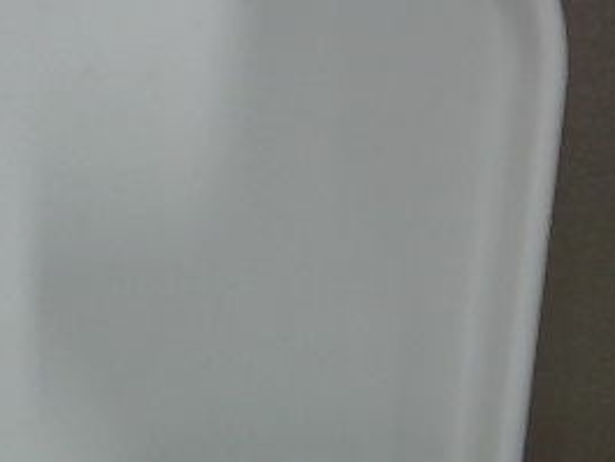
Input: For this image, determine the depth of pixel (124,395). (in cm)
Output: Its depth is about 16.2 centimeters.
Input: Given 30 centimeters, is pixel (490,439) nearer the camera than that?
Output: yes
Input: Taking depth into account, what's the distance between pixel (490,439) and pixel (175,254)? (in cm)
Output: My estimate is 5.2 centimeters.
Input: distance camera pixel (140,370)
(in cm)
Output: I'd estimate 16.1 centimeters.
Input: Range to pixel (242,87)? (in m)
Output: Looks like 0.151 meters.
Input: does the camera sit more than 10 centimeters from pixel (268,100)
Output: yes
